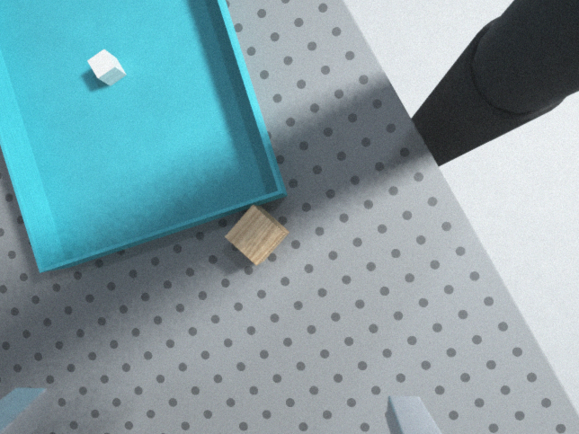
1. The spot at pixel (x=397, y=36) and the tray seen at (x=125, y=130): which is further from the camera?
The spot at pixel (x=397, y=36).
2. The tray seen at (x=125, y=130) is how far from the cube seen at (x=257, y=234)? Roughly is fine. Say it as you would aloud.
Seventeen centimetres.
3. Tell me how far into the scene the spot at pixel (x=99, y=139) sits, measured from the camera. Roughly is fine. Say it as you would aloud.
Thirty-six centimetres.
